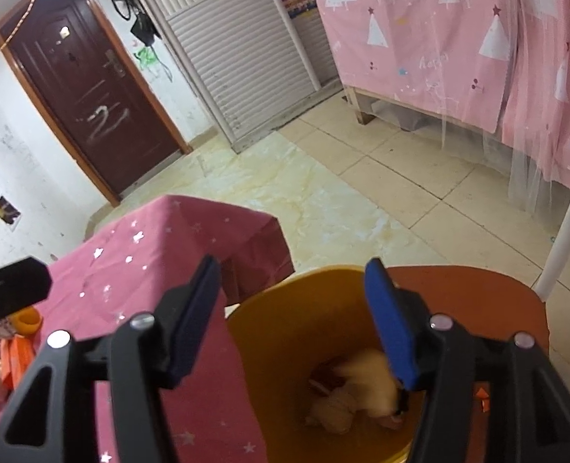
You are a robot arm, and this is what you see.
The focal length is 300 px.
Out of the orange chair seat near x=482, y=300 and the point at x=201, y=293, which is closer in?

point at x=201, y=293

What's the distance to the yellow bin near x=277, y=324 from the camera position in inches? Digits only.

13.8

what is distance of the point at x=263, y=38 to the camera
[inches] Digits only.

63.8

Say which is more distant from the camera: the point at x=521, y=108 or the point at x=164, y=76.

point at x=164, y=76

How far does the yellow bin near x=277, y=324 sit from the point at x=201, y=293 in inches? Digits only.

10.6

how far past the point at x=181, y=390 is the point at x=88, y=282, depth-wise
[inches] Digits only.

3.8

